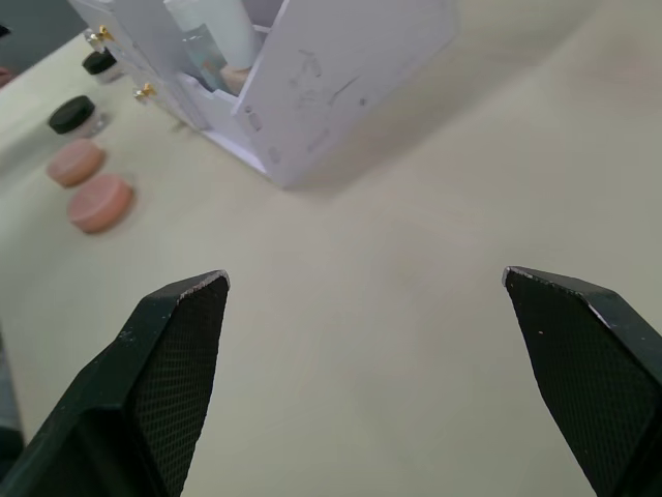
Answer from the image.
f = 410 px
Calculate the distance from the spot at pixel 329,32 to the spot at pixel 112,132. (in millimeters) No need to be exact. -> roughly 302 millimetres
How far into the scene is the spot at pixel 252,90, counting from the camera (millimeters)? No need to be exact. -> roughly 238 millimetres
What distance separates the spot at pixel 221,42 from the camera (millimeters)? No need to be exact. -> roughly 234 millimetres
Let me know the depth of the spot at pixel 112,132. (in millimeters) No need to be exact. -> roughly 439 millimetres
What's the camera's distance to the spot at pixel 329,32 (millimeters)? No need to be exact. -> roughly 253 millimetres
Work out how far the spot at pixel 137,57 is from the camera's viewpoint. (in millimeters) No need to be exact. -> roughly 321 millimetres
